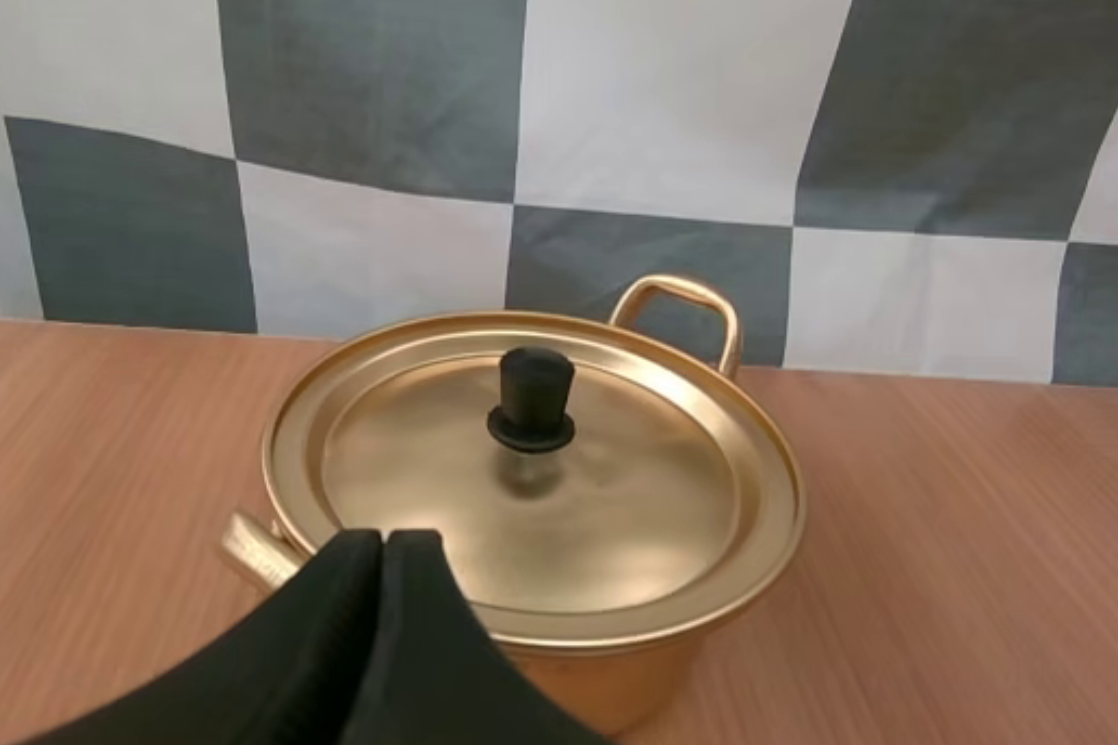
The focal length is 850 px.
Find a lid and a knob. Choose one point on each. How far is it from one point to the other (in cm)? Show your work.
Lid: at (529, 486), depth: about 24.8 cm
Knob: at (529, 401), depth: about 25.6 cm
Gap across the image: about 2.4 cm
Depth gap = 25.6 - 24.8 = 0.8 cm
Straight-line distance = sqrt(gap across the image^2 + depth gap^2) = sqrt(2.4^2 + 0.8^2) = 2.5 cm
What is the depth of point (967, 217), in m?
0.46
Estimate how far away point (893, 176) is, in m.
0.45
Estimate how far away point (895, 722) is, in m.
0.27
